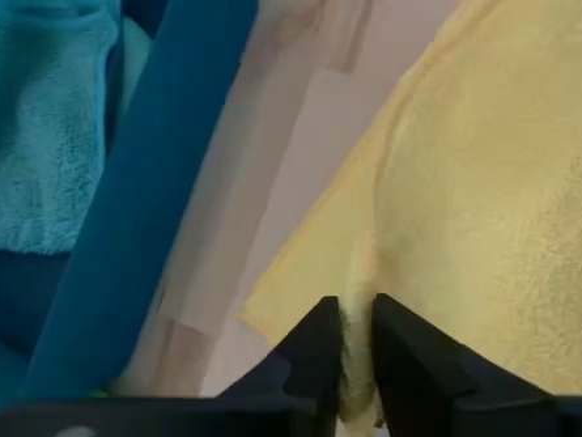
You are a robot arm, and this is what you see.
To point straight at the yellow towel at pixel (x=525, y=198), the robot's hand shifts in its camera picture up.
The distance from the camera to the yellow towel at pixel (x=525, y=198) is 16.9cm.
Before approaching the teal towel at pixel (x=1, y=155), the arm must first move 18.7cm left and 2.0cm up.
Counting only the direction the gripper points, the teal towel at pixel (x=1, y=155) is ahead of the jaw tips by 14.3cm.
The yellow towel at pixel (x=525, y=198) is positioned to the gripper's right.
